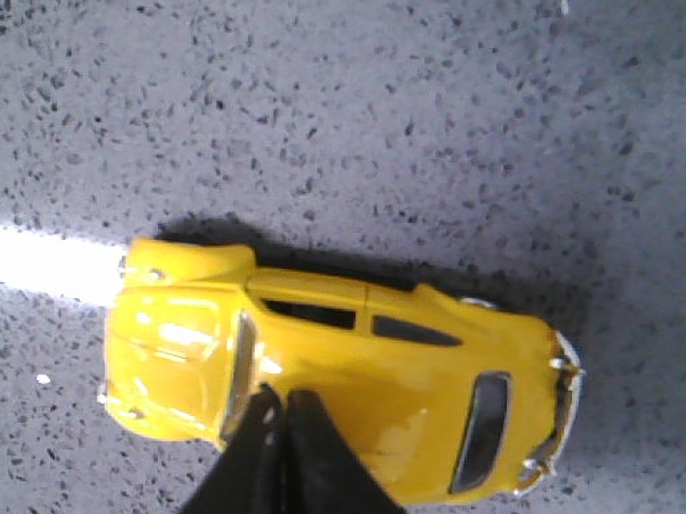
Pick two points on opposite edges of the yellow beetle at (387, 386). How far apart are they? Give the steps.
Actual size ≈ 10.2 cm
Edges: (108, 315), (567, 433)
Size in pixels = √((567 - 108)² + (433 - 315)²) = 474 px
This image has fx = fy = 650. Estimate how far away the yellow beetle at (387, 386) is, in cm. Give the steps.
Distance = focal length × actual size / size in pixels = 650 × 10.2 / 474 = 14.0 cm
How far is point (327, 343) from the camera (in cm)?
12.7
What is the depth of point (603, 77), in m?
0.15
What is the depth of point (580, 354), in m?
0.16
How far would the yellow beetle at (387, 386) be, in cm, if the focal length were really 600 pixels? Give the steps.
Distance = focal length × actual size / size in pixels = 600 × 10.2 / 474 = 12.9 cm
